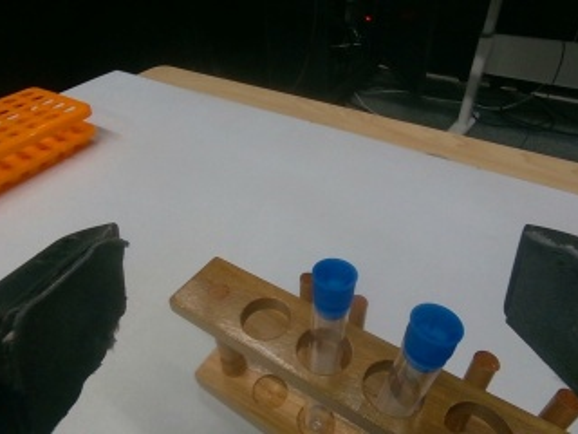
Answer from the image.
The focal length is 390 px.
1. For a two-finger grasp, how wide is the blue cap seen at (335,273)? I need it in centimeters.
1.4 centimeters
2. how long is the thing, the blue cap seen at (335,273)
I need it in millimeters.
22 millimeters
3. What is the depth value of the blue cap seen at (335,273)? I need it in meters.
0.143 meters
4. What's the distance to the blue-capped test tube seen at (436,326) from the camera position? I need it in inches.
4.9 inches
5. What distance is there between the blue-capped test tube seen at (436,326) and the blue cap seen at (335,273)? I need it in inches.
1.5 inches
